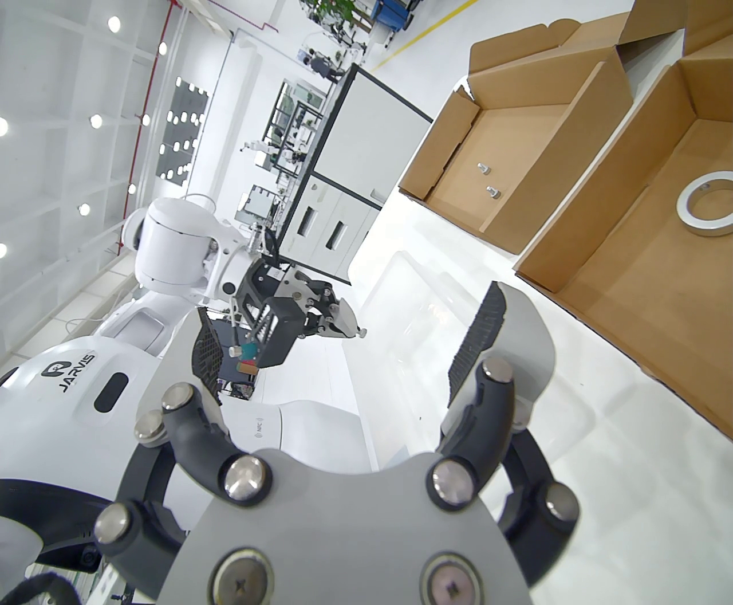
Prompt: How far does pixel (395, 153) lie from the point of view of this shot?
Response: 103 centimetres.

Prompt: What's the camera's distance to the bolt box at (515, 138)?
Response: 41 centimetres.

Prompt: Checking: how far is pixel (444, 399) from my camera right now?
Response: 37 centimetres.

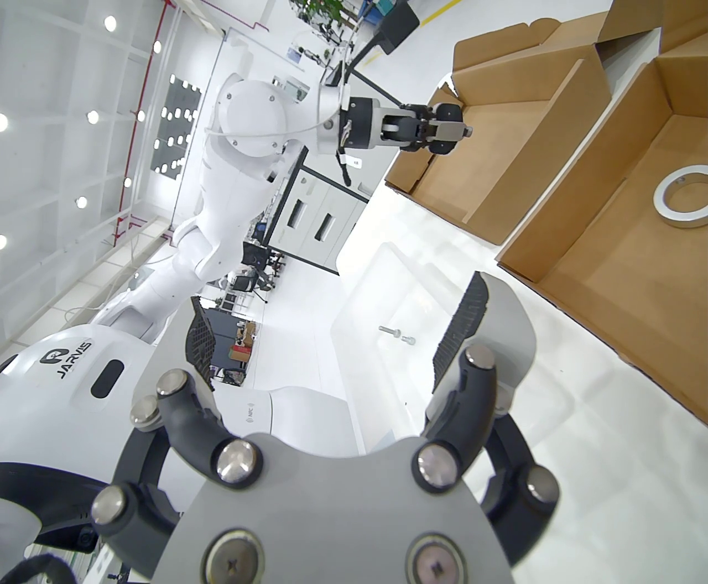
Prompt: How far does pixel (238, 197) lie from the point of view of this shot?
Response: 36 centimetres.

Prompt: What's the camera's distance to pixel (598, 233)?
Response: 24 centimetres.

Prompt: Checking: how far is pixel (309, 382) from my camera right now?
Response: 251 centimetres.

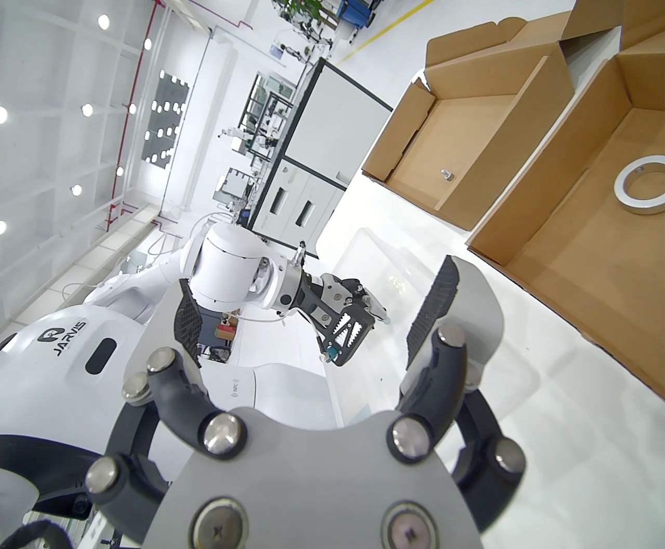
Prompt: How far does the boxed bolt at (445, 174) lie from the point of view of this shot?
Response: 41 centimetres.

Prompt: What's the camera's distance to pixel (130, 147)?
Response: 515 centimetres.

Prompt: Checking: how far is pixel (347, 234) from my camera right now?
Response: 70 centimetres.

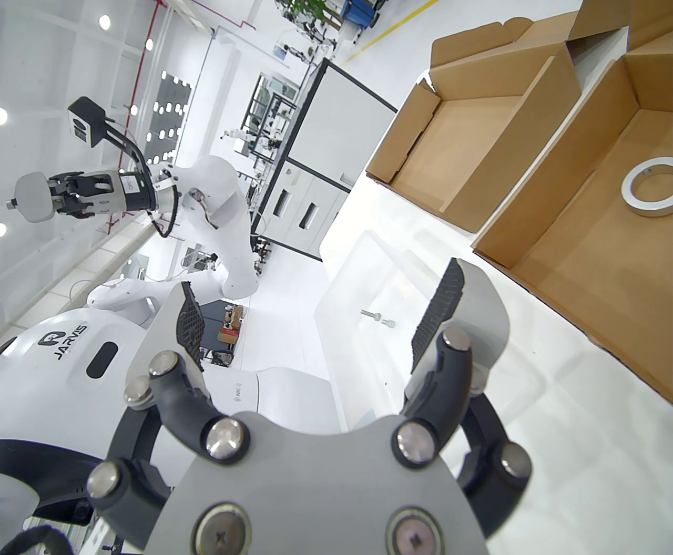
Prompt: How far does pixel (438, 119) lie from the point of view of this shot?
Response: 51 centimetres.

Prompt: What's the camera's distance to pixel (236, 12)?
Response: 445 centimetres.

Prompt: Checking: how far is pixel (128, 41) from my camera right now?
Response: 406 centimetres.

